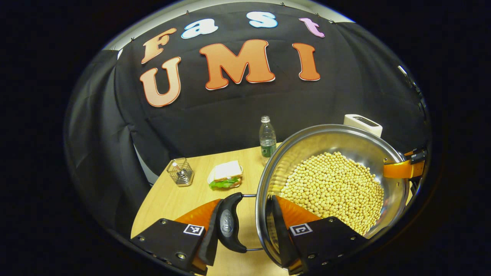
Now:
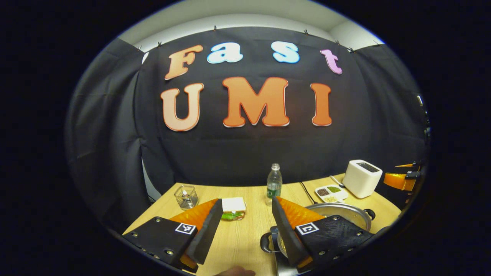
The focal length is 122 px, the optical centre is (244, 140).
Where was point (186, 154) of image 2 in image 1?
[174, 128]
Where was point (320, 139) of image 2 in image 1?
[315, 94]
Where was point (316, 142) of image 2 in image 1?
[310, 97]
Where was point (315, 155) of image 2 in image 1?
[312, 112]
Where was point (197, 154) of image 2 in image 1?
[185, 126]
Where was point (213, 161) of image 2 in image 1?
[202, 130]
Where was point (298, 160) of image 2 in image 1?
[293, 118]
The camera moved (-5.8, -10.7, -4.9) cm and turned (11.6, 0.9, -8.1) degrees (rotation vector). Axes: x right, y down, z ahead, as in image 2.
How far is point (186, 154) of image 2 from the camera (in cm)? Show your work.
In image 1: (174, 128)
Lens distortion: too large to triangulate
Estimated depth ≈ 68.9 cm
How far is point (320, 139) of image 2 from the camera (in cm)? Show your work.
In image 1: (315, 94)
Lens distortion: too large to triangulate
Estimated depth ≈ 64.8 cm
